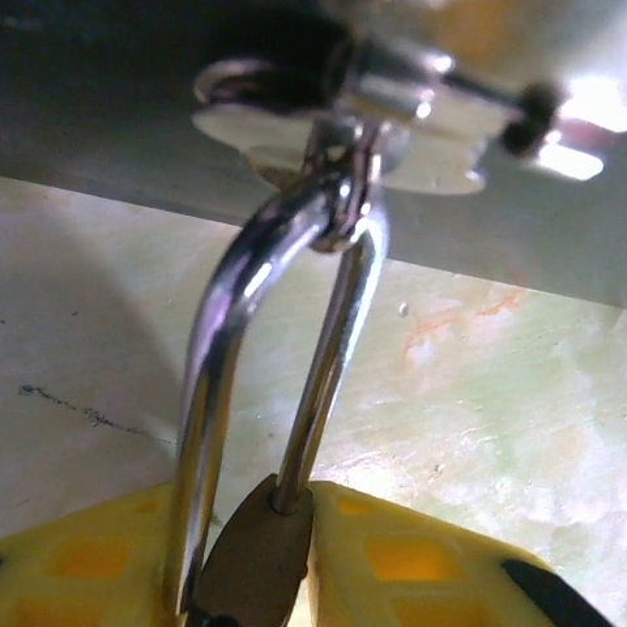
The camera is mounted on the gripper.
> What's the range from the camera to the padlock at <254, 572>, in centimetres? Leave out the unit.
7.1
